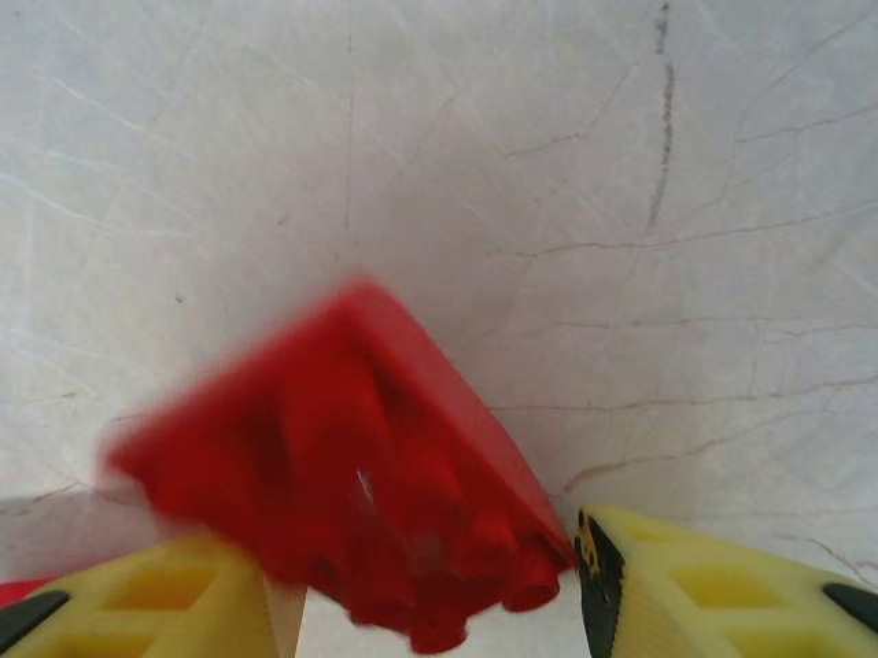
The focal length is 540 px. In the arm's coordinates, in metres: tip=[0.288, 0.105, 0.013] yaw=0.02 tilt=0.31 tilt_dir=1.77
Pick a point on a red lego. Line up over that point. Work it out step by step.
Red lego: pixel (339, 453)
Going straight down, the gripper lands at: (441, 534)
Error right in the image ~ -0.012 m
Error up in the image ~ 0.021 m
Image right, in the arm's axes = (cos(yaw), sin(yaw)) = (cos(0.02), sin(0.02)) = (1.000, 0.020)
Image up, in the arm's axes = (-sin(yaw), cos(yaw)) = (-0.020, 1.000)
Move = error right * image right + error up * image up = -0.012 * (1.000, 0.020) + 0.021 * (-0.020, 1.000) = (-0.012, 0.021) m
Target = tip + move = (0.288, 0.105) + (-0.012, 0.021) = (0.276, 0.126) m
Distance to move = sqrt((-0.012)**2 + 0.021**2) = 0.024 m
Lined up before the move (within 0.02 m)? 0.024 >= 0.02, so no
